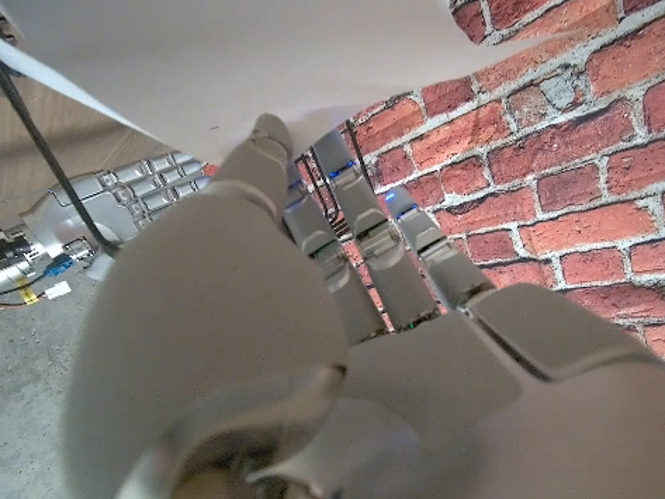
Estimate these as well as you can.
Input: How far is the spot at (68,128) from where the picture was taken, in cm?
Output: 40.6 centimetres
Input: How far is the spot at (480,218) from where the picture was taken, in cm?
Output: 58.0 centimetres
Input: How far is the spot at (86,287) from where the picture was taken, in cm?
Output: 79.8 centimetres
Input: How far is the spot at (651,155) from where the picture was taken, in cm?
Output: 40.8 centimetres
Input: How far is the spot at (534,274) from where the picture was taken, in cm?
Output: 56.0 centimetres
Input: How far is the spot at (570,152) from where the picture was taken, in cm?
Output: 45.6 centimetres
